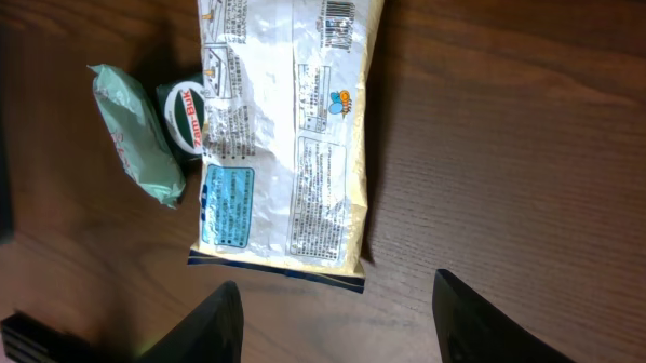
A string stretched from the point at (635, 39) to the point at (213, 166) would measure 0.249 m.
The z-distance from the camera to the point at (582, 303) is 0.215 m.
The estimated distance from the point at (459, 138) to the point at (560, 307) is 0.126 m.
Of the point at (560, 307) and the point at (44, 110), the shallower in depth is the point at (560, 307).
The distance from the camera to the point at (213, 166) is 0.233 m.
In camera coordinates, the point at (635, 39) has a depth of 0.176 m.
